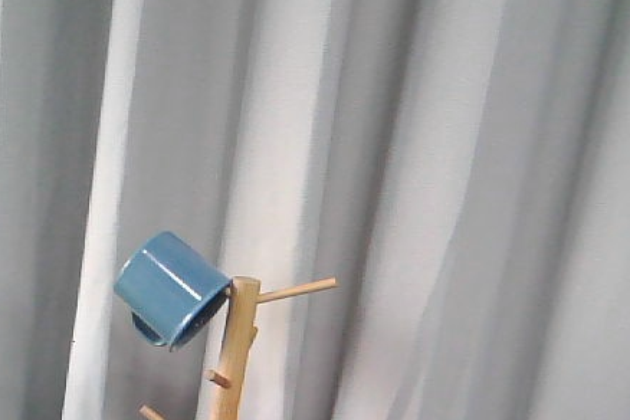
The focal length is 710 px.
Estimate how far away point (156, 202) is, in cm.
66.9
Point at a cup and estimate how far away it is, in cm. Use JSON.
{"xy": [171, 289], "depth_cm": 53.1}
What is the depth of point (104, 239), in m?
0.662
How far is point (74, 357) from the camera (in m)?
0.699
